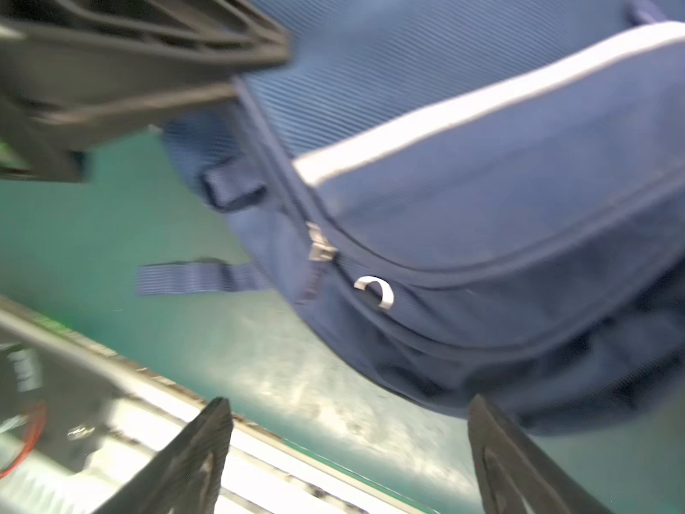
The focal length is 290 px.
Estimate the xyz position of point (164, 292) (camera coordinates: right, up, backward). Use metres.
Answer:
(-0.166, -0.031, -0.269)

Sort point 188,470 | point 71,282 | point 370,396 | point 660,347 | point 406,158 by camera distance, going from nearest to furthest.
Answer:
point 188,470 < point 406,158 < point 660,347 < point 370,396 < point 71,282

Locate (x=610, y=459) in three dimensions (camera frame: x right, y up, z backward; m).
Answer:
(0.188, -0.134, -0.204)

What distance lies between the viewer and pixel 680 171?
3.91 inches

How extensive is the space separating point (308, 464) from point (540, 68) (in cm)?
27.5

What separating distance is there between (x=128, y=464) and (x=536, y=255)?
338 mm

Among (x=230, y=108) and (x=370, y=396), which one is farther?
(x=370, y=396)

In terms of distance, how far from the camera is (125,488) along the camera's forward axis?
0.209 feet

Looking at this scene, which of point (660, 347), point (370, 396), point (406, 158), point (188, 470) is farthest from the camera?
point (370, 396)

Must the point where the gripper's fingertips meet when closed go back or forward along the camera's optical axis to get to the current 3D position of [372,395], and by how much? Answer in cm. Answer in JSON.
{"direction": "forward", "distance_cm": 13.7}

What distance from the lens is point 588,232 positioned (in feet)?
0.313

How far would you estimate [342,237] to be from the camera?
0.310 feet

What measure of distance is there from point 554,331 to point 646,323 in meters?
0.067

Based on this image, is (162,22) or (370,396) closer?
(162,22)

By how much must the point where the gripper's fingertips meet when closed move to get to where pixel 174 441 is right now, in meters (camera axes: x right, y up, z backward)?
(-0.043, 0.004, 0.020)

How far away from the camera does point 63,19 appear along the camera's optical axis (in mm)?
78

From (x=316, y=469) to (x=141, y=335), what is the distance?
19.1cm

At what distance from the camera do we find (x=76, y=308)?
0.280 m

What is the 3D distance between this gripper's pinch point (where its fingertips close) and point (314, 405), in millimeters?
157

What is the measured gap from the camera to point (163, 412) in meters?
0.254

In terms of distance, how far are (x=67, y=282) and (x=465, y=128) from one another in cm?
37.2

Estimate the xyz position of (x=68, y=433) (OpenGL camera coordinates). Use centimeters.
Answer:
(-23.9, -14.3, -25.5)

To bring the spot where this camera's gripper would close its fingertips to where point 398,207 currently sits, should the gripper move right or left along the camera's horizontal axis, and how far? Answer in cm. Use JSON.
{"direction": "right", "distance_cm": 2.0}

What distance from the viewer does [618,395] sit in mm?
149

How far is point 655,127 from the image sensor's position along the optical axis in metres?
0.107

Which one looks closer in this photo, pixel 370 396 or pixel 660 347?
pixel 660 347
